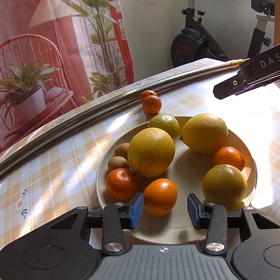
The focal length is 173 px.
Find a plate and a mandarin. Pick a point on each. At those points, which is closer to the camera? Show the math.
Plate: at (252, 161), depth ≈ 19.0 cm
Mandarin: at (160, 197), depth ≈ 14.8 cm
Comparison: 14.8 < 19.0
Closer: mandarin
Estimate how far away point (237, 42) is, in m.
1.025
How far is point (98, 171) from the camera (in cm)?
20.9
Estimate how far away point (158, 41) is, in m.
1.300
